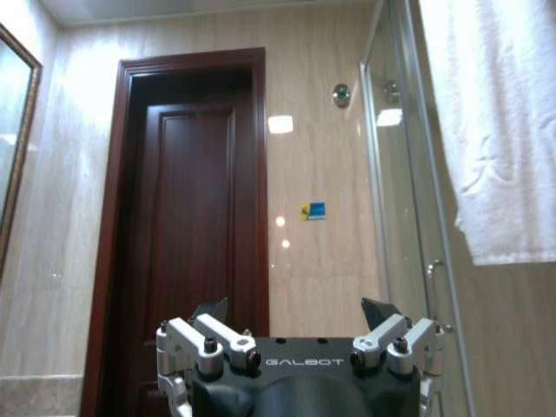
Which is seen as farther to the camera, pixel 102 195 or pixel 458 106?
pixel 102 195

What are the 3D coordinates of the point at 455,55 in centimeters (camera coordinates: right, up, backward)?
(41.5, 28.0, -66.3)

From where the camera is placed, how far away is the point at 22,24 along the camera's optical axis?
1.349m

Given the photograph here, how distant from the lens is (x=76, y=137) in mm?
1411

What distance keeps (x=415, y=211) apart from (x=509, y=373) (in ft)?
1.263

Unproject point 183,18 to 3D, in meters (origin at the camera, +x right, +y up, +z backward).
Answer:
(-0.522, 0.791, -1.528)

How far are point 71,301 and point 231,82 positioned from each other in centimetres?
107.9

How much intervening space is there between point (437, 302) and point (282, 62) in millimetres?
1096

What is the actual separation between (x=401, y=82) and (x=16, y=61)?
1.706m

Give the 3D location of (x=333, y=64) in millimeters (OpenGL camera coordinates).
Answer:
(268, 561, -1423)

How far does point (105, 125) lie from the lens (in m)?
1.417

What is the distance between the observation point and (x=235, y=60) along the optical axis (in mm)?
1431

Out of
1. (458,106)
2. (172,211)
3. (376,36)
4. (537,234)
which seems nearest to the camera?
(537,234)

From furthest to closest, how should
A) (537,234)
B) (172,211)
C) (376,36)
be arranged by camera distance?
(172,211) > (376,36) > (537,234)

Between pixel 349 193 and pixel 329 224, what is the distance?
144 millimetres

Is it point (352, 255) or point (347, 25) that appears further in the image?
point (347, 25)

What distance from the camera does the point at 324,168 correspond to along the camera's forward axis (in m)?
1.307

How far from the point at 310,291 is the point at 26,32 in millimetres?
1632

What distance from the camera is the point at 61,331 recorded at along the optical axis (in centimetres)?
121.9

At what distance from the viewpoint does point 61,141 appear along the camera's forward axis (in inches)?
55.53

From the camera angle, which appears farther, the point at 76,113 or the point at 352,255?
the point at 76,113

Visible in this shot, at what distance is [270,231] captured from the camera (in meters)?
1.258

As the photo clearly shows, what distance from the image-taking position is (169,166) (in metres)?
1.465
